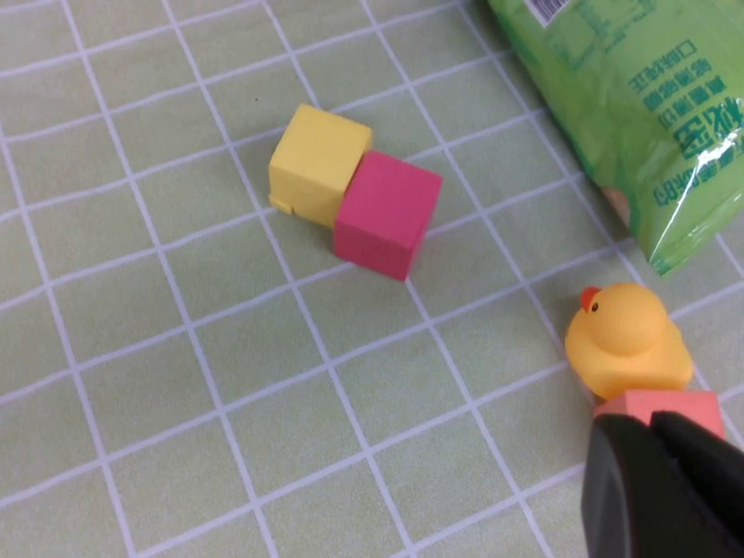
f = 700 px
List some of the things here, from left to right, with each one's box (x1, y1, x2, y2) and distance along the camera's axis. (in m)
yellow block: [269, 103, 373, 228]; 0.305 m
green plastic packet: [488, 0, 744, 276]; 0.308 m
yellow rubber duck: [565, 284, 694, 400]; 0.280 m

